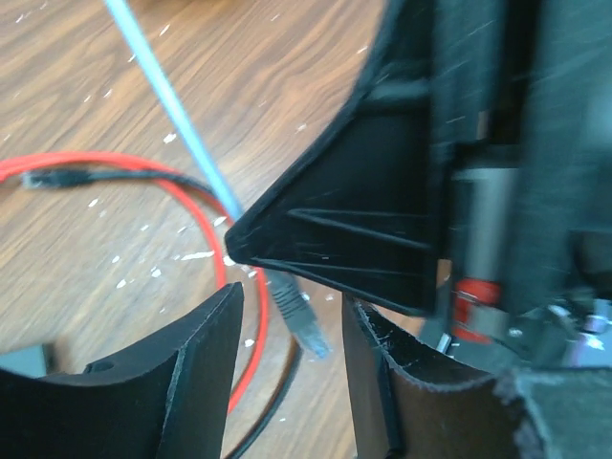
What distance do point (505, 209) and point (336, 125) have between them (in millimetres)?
47

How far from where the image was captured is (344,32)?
40.9 centimetres

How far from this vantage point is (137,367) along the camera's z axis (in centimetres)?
7.3

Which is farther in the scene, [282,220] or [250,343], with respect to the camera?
[250,343]

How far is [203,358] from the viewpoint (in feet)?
0.30

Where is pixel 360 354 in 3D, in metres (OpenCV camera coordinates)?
(0.013, 0.032, 0.099)

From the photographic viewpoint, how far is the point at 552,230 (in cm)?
7.6

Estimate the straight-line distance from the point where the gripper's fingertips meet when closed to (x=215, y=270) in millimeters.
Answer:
173

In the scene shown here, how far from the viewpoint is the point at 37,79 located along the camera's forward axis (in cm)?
29.7

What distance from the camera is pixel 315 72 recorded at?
38.3 cm

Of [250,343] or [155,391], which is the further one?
[250,343]

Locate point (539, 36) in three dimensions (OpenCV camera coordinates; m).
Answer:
(0.040, -0.035, 0.065)

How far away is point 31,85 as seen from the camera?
29.4 cm

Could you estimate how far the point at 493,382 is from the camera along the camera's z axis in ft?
0.12

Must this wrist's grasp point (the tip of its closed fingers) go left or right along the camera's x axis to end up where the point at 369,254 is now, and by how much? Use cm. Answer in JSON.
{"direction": "right", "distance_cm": 2.6}

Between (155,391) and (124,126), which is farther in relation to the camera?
(124,126)

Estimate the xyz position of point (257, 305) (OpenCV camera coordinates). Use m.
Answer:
(-0.045, 0.061, 0.309)

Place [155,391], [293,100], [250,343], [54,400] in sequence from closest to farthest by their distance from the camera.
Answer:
[54,400]
[155,391]
[250,343]
[293,100]

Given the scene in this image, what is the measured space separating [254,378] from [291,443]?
0.06 metres

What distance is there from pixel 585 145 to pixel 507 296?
3.6cm

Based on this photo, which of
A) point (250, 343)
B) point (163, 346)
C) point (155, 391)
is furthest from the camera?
point (250, 343)

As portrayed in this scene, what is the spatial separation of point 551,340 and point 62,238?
18.12 inches

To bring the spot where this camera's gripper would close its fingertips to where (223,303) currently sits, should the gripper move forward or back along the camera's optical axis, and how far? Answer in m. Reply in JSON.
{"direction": "back", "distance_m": 0.029}

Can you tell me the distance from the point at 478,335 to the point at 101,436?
8.4 centimetres

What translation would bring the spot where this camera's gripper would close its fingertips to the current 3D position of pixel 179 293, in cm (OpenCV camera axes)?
(-9.6, 2.3, 14.4)

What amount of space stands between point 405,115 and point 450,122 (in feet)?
0.04

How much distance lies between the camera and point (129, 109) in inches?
12.38
